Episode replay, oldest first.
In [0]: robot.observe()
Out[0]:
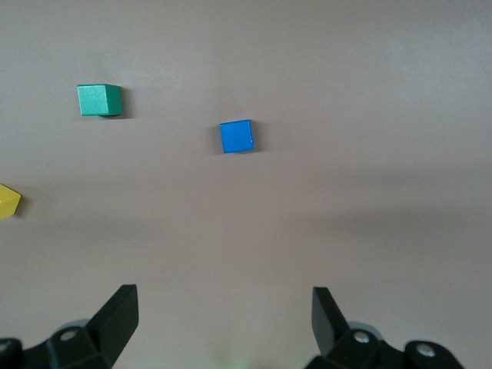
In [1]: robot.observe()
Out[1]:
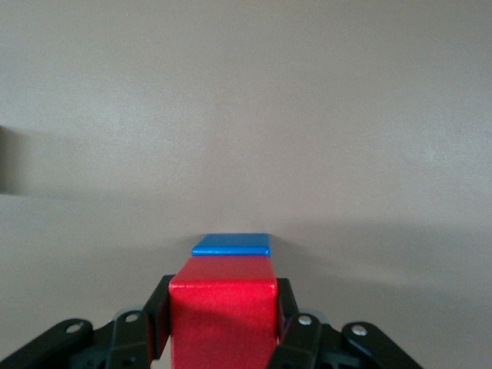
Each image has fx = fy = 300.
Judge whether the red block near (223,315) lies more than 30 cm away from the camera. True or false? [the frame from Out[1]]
false

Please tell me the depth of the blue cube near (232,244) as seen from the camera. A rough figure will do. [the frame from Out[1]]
19 cm

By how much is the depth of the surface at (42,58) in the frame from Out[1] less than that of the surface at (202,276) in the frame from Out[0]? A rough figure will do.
37 cm

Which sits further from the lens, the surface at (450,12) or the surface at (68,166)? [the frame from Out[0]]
the surface at (68,166)

